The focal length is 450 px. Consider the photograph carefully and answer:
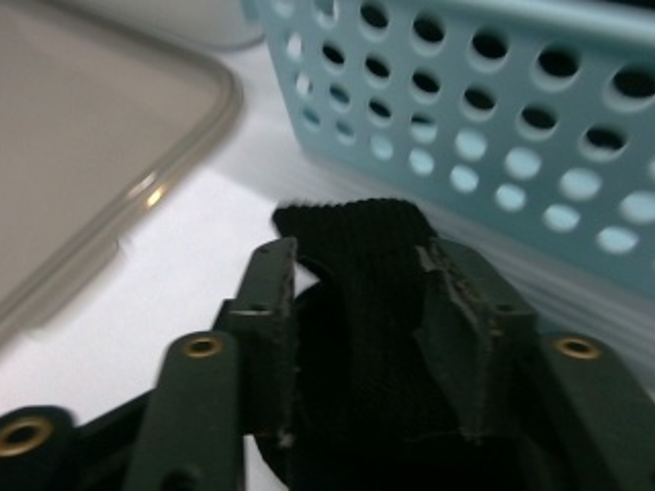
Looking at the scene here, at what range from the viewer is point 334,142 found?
164mm

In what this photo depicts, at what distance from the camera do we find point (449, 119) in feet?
0.403

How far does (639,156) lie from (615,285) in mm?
52

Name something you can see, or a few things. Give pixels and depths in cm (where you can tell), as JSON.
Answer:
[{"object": "blue perforated basket", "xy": [547, 123], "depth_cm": 10.9}, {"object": "black knitted sock", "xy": [355, 230]}]

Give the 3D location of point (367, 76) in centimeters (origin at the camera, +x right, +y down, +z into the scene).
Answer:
(1.1, -4.9, 12.8)

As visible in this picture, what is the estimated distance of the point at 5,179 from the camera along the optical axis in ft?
0.642

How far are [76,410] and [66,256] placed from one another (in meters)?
0.062

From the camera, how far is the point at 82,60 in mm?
240

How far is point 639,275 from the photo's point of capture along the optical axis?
0.416ft

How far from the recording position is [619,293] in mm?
136

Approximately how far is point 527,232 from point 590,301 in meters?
0.028

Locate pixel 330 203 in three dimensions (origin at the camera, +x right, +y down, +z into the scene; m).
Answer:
(0.001, -0.016, 0.169)

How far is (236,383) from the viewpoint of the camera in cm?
6.2

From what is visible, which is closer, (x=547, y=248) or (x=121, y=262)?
(x=547, y=248)

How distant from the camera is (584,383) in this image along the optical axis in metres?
0.061

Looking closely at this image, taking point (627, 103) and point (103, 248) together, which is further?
point (103, 248)

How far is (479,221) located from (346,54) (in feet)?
0.229

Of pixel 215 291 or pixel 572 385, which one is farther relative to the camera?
pixel 215 291
